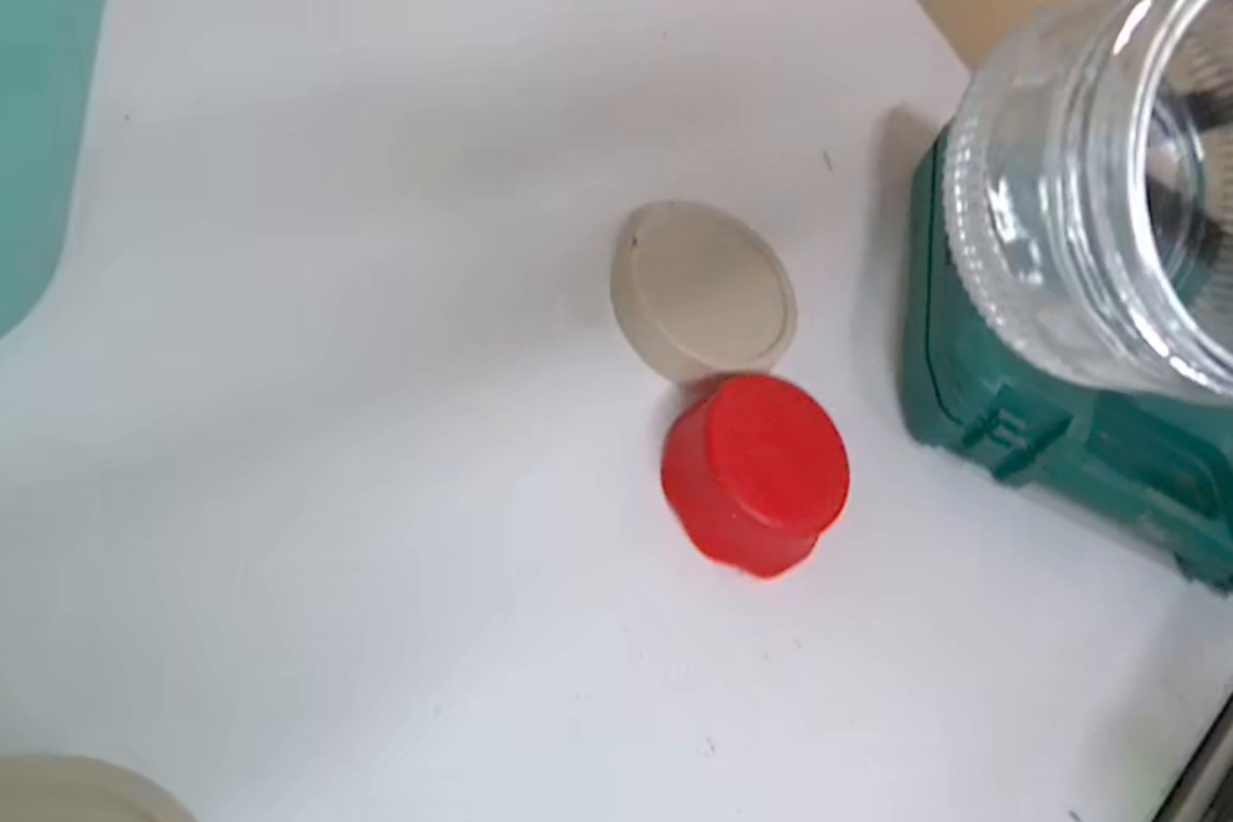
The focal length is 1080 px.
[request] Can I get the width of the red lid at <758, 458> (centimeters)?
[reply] Roughly 6.5 centimeters.
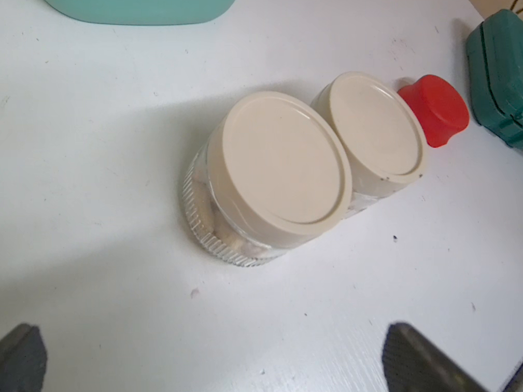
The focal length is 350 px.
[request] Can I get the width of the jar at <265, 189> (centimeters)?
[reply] Roughly 9.9 centimeters.
